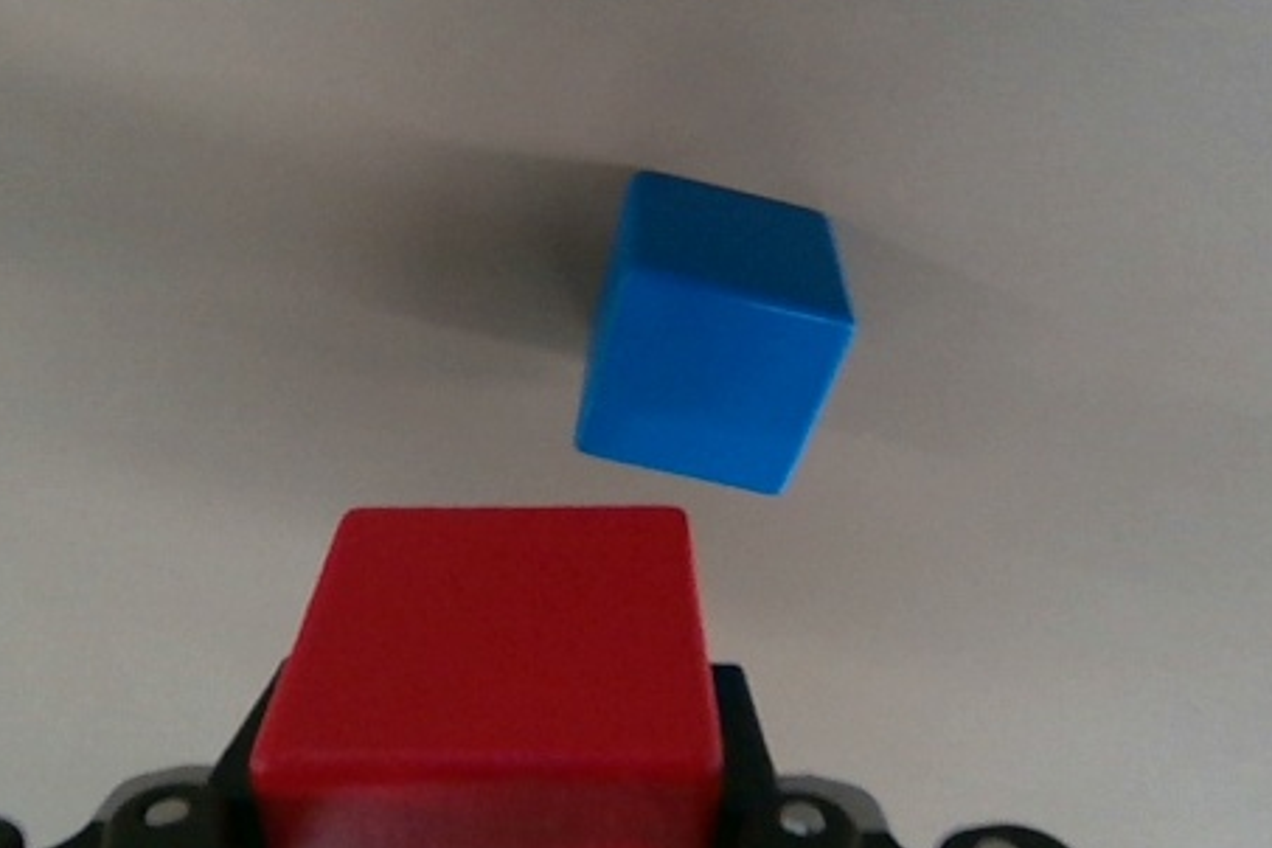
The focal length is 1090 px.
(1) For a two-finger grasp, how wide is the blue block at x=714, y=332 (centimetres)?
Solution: 5.2
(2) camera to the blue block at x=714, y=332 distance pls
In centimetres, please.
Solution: 22.6
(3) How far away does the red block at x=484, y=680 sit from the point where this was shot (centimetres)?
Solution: 13.1
